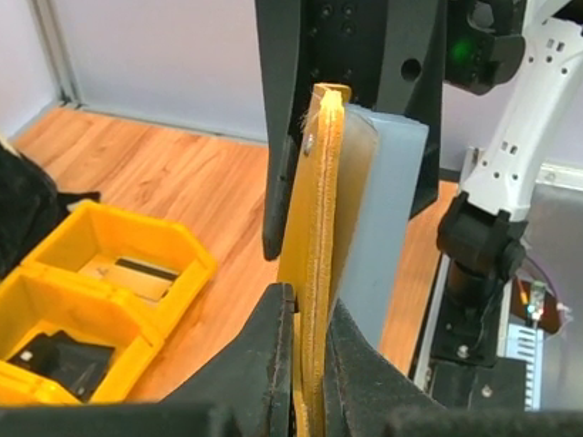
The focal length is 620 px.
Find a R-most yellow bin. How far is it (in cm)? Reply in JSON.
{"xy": [113, 251], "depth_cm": 78.2}
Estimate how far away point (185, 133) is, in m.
1.003
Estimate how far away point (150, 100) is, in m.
1.096
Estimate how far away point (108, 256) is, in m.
0.782
